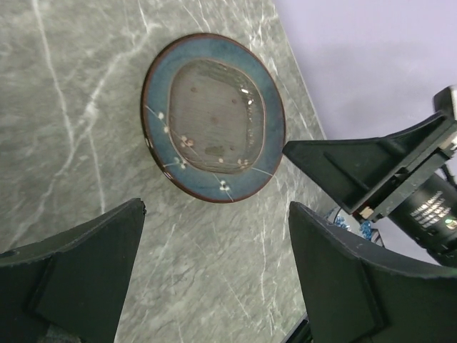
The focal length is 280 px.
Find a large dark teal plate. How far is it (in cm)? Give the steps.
Position in the image: (215, 132)
Edges: (174, 41), (251, 194)
Span in pixels = sqrt((251 - 174)^2 + (194 - 41)^2) = 171 px
Physical span: about 21.3 cm
Distance from the camera = focal length * physical span / span in pixels = 280 * 21.3 / 171 = 34.9 cm
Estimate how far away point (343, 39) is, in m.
0.476
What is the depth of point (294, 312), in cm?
47.0
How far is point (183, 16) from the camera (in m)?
0.390
